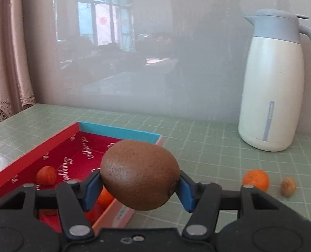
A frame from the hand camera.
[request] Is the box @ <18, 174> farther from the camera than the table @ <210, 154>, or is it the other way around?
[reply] the table
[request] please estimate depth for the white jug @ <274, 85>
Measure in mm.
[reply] 289 mm
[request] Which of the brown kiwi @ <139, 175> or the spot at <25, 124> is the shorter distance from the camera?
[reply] the brown kiwi @ <139, 175>
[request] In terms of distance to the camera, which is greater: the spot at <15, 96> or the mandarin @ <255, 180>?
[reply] the spot at <15, 96>
